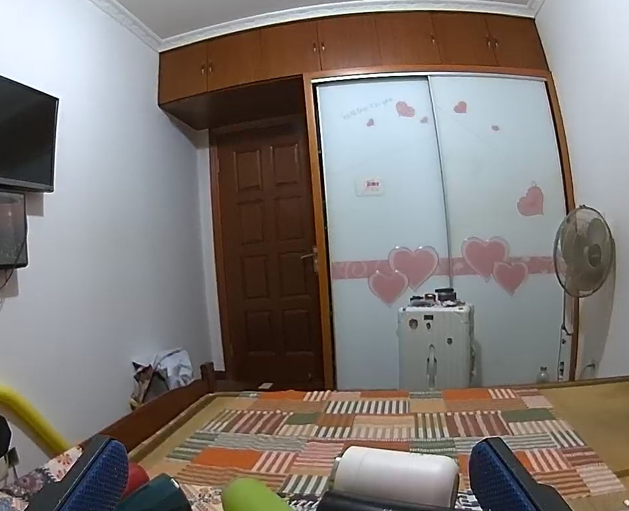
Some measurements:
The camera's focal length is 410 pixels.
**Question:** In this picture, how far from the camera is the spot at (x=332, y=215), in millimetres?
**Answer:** 2413 mm

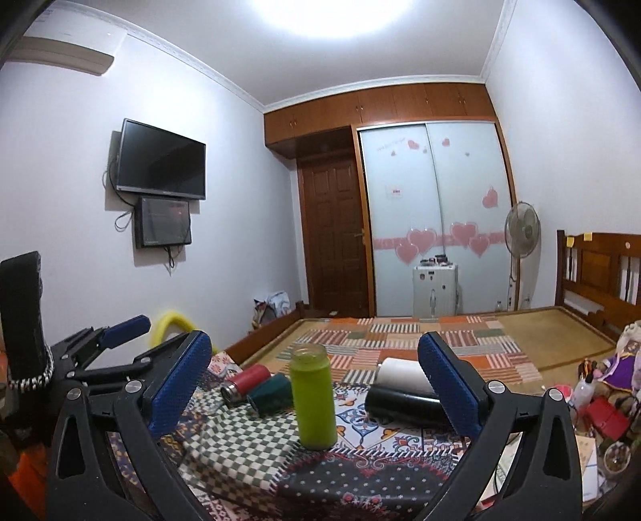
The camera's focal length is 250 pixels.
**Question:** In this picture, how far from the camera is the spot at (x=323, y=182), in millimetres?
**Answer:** 3084 mm

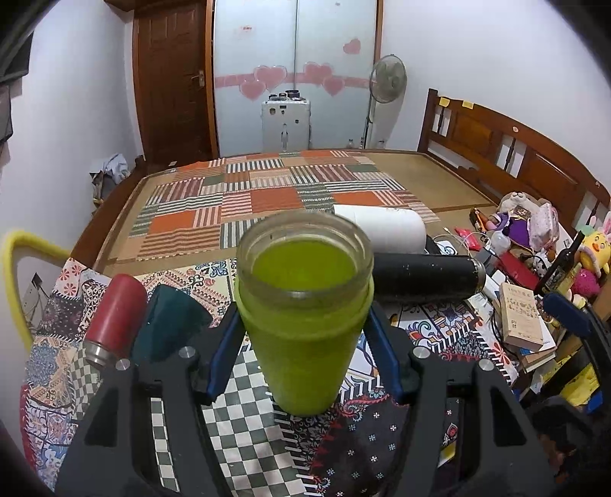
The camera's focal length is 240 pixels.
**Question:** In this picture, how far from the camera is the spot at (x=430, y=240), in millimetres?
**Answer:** 546 mm

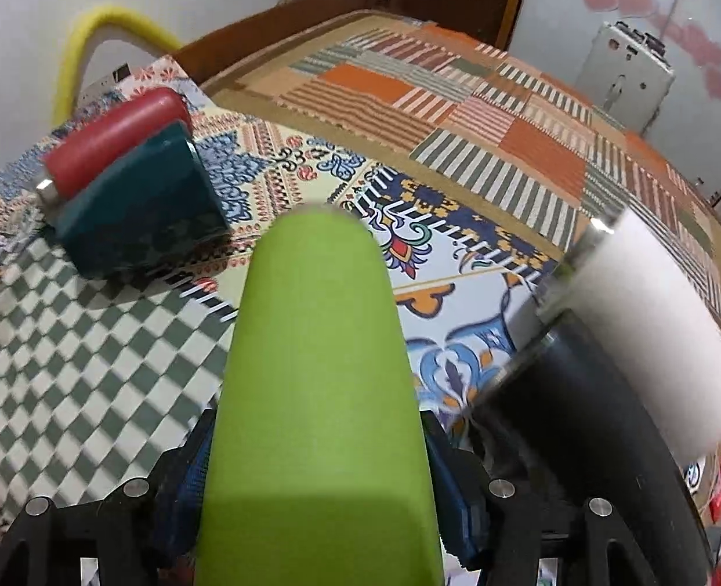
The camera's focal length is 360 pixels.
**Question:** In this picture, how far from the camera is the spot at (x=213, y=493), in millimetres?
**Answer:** 71 mm

